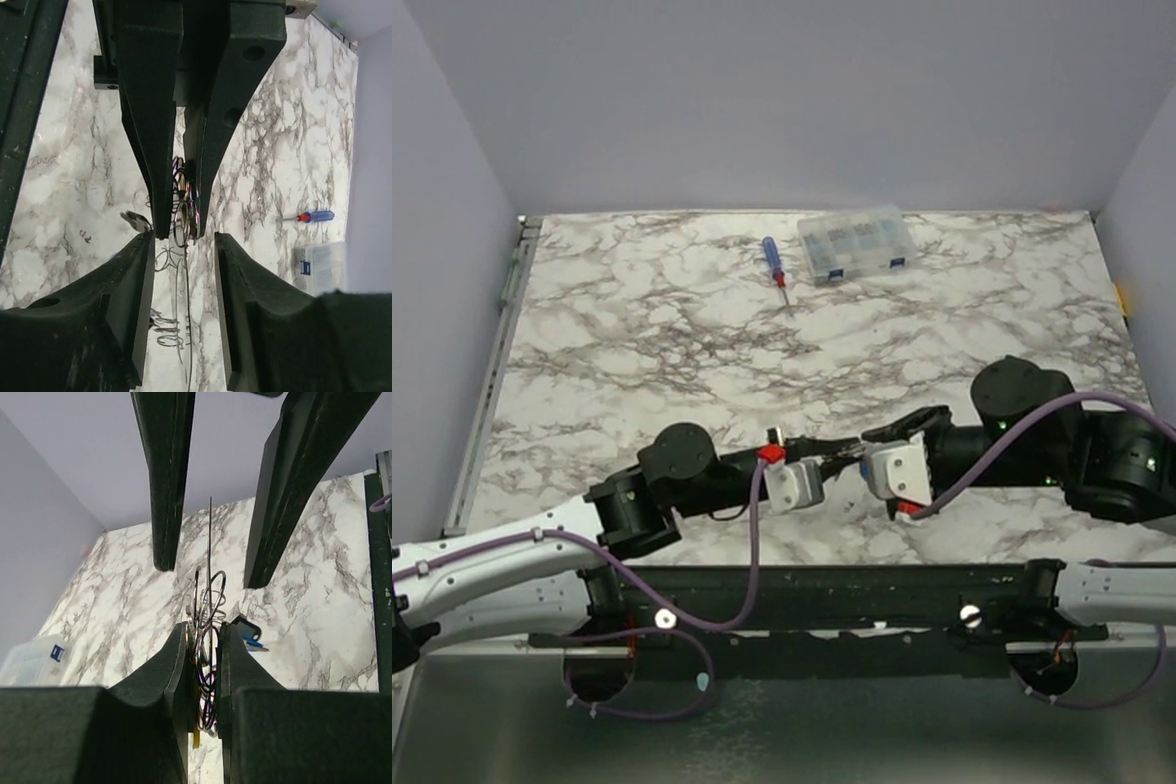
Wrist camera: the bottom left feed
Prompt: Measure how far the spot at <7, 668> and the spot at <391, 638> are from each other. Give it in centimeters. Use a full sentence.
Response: In the real scene, the spot at <7, 668> and the spot at <391, 638> are separated by 68.9 centimeters, point to point.

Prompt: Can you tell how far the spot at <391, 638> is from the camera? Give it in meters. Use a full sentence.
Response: Along the camera's viewing axis, the spot at <391, 638> is 0.385 meters out.

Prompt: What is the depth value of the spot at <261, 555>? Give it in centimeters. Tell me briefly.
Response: The depth of the spot at <261, 555> is 10.8 centimeters.

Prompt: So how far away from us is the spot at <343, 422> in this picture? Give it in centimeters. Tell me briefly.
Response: The spot at <343, 422> is at a depth of 8.1 centimeters.

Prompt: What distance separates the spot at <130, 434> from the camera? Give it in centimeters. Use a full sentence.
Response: The estimated depth of the spot at <130, 434> from the camera is 71.7 centimeters.

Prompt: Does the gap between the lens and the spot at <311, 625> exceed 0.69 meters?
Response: no

